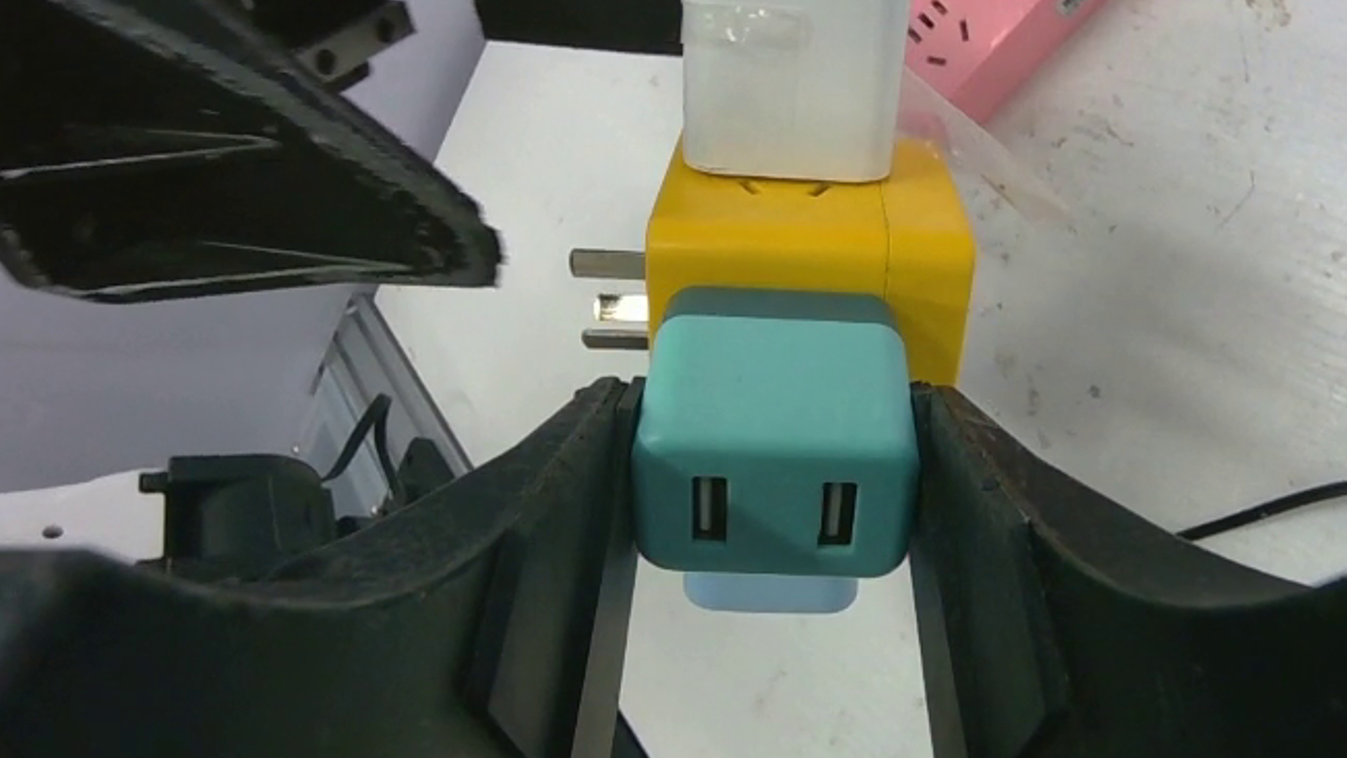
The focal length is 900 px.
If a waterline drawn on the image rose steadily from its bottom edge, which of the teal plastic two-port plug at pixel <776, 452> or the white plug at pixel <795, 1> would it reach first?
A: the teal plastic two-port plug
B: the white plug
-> A
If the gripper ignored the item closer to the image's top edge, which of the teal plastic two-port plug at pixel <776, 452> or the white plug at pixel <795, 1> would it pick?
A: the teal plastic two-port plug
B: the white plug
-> A
